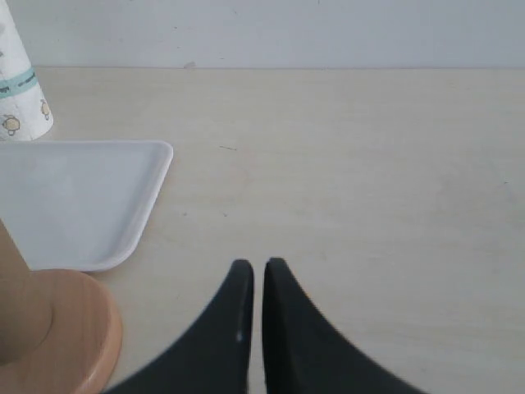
Input: Compute the x-y correction (gripper frame, no approach) needed to point the gripper at the brown tube. Tell me briefly.
Output: Approximately 14.4 cm to the left and 9.4 cm down.
Input: Along the approach axis only, how far from the fingertips to the brown tube? Tell me briefly.
Output: Around 10.9 cm to go.
